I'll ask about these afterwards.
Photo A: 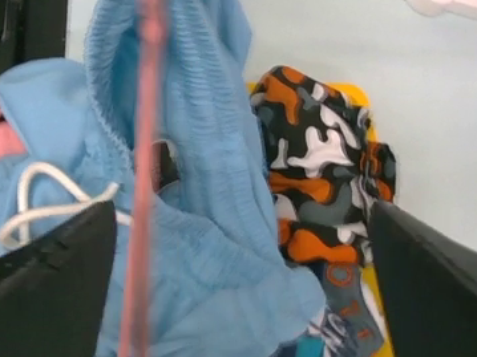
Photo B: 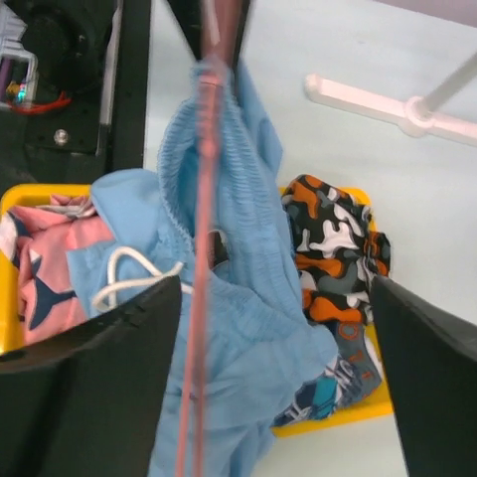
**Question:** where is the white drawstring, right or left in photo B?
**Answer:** left

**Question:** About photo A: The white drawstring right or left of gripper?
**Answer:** left

